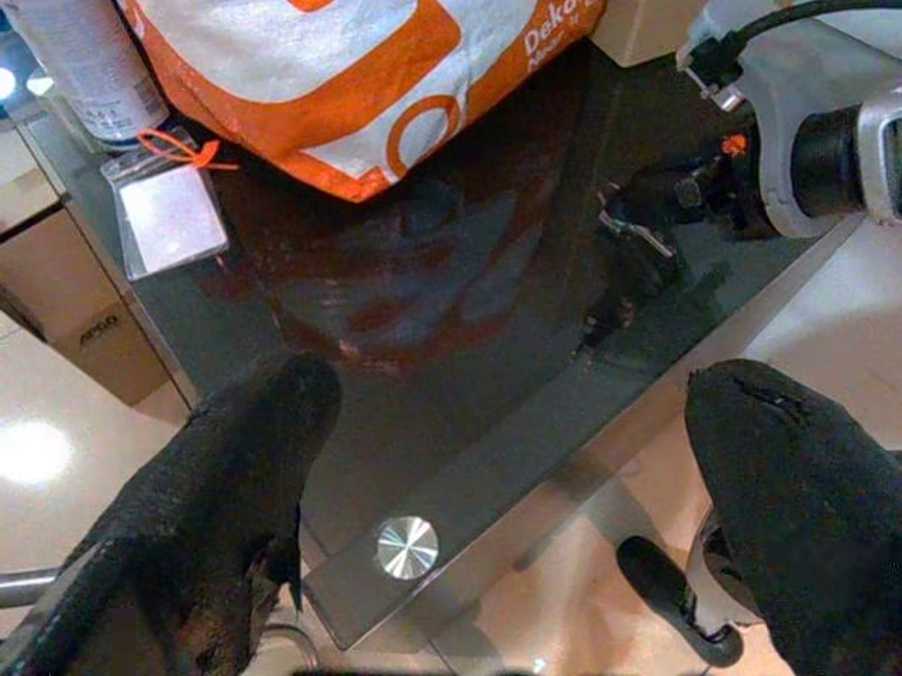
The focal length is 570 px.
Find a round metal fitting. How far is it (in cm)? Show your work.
Location: (408, 548)
Edge pixels: (377, 543), (437, 552)
Span in pixels = √((437 - 377)² + (552 - 543)²) = 61 px
Physical span ≈ 2.9 cm
Distance = focal length × physical span / span in pixels = 570 × 2.9 / 61 = 27.1 cm
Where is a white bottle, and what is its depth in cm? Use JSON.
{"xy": [85, 71], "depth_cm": 33.4}
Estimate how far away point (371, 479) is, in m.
0.29
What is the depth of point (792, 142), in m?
0.24
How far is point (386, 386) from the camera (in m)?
0.31
